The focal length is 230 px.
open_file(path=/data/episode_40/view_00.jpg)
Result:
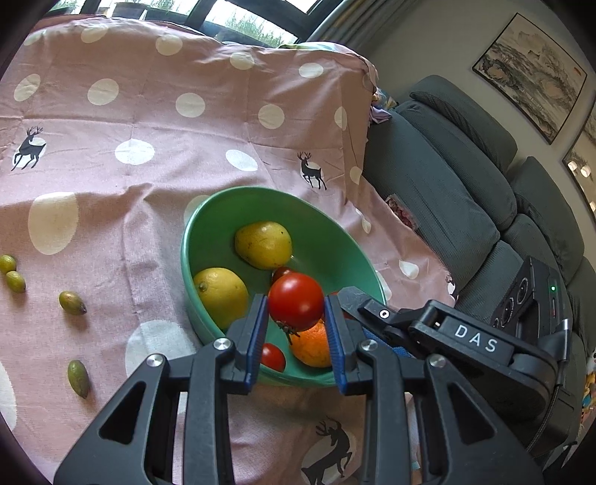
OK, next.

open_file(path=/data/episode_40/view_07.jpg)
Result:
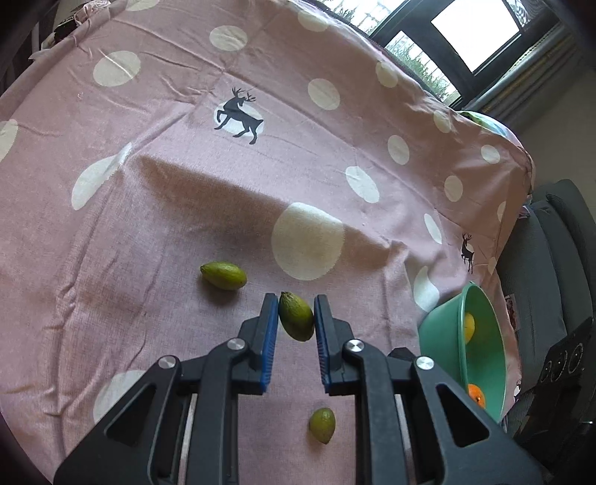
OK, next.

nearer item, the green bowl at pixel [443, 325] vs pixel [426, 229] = green bowl at pixel [443, 325]
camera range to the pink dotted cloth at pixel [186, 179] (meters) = 0.149
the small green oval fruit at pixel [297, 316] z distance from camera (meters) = 0.117
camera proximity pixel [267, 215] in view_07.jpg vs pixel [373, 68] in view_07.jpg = pixel [267, 215] in view_07.jpg
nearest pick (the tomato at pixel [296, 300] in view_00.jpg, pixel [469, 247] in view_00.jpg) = tomato at pixel [296, 300] in view_00.jpg
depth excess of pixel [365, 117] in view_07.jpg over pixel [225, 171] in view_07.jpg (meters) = 0.208
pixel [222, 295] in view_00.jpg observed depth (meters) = 0.161
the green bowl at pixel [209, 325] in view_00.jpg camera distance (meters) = 0.116
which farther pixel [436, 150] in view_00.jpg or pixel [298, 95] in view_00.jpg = pixel [436, 150] in view_00.jpg
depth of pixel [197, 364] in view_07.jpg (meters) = 0.071
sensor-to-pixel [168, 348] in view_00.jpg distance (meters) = 0.130
